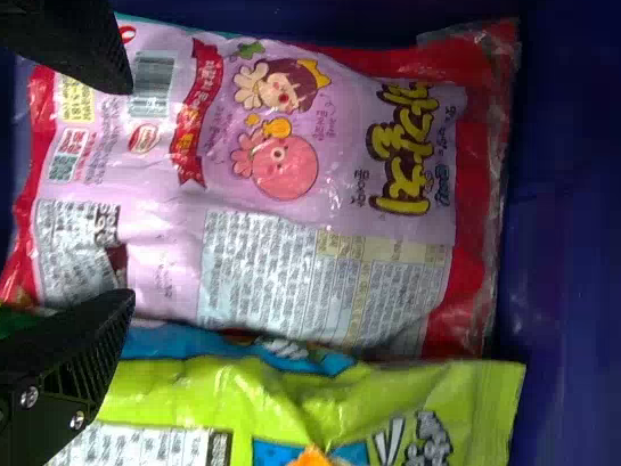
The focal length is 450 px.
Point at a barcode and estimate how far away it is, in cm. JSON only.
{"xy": [155, 86], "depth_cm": 18.7}
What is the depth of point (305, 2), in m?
0.214
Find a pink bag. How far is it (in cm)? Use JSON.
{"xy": [324, 205], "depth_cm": 18.0}
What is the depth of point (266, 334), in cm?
18.6
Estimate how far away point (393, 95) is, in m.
0.191
